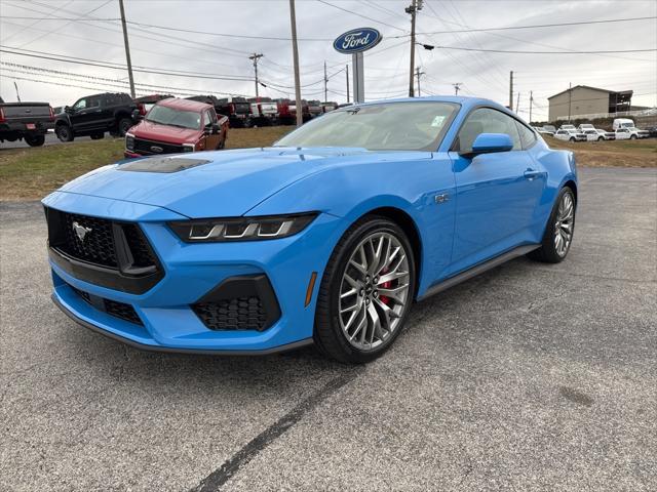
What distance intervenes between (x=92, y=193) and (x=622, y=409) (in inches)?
103

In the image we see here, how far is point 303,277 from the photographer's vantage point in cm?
211

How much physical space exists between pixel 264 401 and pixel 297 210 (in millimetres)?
868

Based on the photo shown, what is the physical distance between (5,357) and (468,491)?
248 centimetres

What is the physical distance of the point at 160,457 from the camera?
1.82m

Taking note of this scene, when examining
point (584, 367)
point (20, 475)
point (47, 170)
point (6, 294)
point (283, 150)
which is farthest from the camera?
point (47, 170)

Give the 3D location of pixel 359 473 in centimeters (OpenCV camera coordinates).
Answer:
(11, 81, 173)

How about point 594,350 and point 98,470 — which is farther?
point 594,350

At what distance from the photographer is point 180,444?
1.89 meters

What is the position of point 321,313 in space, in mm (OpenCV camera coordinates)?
(-31, 308, 2230)

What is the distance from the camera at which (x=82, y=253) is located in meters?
2.35

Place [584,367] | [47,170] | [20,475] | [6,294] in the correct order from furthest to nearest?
[47,170] → [6,294] → [584,367] → [20,475]

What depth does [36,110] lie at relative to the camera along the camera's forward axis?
15.4 m

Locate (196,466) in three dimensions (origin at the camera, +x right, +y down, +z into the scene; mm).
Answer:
(-478, 801, 1763)

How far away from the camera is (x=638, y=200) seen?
8.74 metres

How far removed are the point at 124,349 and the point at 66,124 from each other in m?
19.3

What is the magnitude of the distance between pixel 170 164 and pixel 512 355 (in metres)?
2.11

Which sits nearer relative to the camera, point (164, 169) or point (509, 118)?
point (164, 169)

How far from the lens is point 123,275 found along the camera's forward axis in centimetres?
210

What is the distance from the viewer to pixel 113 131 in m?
18.8

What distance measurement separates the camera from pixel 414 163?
8.88ft

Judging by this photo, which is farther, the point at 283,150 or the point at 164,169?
the point at 283,150

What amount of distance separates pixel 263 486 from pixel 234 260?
2.78 ft
